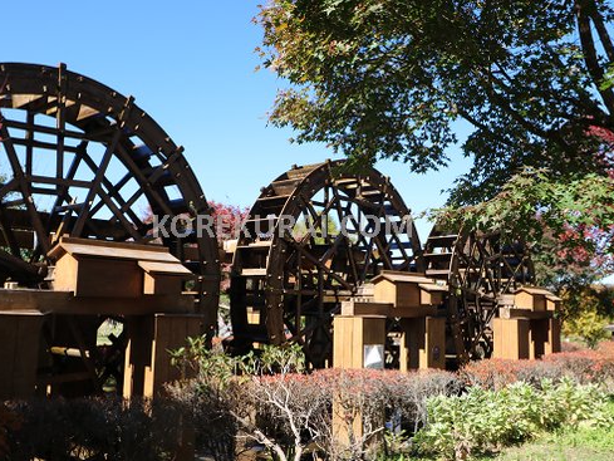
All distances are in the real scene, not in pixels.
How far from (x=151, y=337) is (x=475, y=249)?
12.5 meters

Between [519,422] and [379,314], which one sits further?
[379,314]

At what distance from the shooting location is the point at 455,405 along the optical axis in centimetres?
797

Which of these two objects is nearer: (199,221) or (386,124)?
(386,124)

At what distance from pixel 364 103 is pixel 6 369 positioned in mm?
5415

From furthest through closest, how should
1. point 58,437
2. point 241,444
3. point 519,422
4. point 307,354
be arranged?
point 307,354
point 519,422
point 241,444
point 58,437

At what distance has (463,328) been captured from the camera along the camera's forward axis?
16571 millimetres

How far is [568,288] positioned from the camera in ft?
74.0

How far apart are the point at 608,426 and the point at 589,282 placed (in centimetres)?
1481

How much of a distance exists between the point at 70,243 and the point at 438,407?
16.0 ft

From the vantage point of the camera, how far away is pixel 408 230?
14820 mm

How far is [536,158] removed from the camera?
26.5 ft

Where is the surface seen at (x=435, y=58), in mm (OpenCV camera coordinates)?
(1603, -2157, 7880)

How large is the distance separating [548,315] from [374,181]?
576 cm

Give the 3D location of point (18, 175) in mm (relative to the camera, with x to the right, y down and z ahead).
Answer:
(-3836, -734, 8125)

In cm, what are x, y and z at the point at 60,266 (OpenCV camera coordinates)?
(-257, 38, 641)

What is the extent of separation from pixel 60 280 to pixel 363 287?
6292 millimetres

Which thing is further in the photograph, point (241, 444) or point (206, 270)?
point (206, 270)

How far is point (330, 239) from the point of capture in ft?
44.7

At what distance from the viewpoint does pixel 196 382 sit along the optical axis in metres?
6.39

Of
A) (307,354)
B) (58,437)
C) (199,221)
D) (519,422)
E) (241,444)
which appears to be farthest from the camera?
(307,354)

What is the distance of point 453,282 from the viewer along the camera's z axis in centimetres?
1478

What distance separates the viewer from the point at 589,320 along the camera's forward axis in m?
21.4
